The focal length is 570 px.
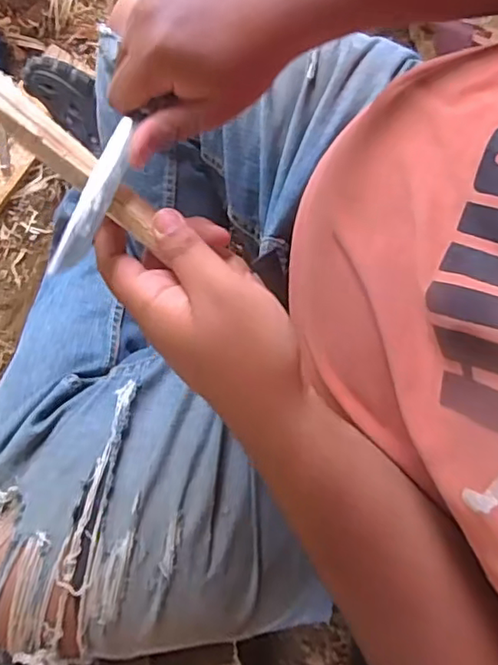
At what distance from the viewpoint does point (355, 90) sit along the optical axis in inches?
19.81

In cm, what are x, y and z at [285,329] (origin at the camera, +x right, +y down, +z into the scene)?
(1.8, -0.6, 31.6)

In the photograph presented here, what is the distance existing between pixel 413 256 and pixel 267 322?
97 millimetres

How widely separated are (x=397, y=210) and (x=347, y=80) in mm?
216

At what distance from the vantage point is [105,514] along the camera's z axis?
1.541 feet

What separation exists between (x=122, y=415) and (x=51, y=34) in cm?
61.5

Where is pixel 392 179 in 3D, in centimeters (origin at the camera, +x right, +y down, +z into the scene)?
(9.0, -9.8, 35.8)

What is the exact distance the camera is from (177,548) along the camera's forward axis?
1.544 ft

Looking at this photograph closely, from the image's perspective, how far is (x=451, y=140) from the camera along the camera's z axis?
33.5cm

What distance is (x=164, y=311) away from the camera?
1.035 ft

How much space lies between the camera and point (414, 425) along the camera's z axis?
341 millimetres

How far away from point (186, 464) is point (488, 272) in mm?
273

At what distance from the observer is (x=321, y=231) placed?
1.320 feet

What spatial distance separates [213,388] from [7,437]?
0.838 ft

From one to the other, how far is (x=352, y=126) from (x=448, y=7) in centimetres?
10.4

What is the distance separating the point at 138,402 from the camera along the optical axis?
501mm

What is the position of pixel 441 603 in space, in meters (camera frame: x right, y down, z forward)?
(0.094, 0.126, 0.350)

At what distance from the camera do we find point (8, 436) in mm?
495
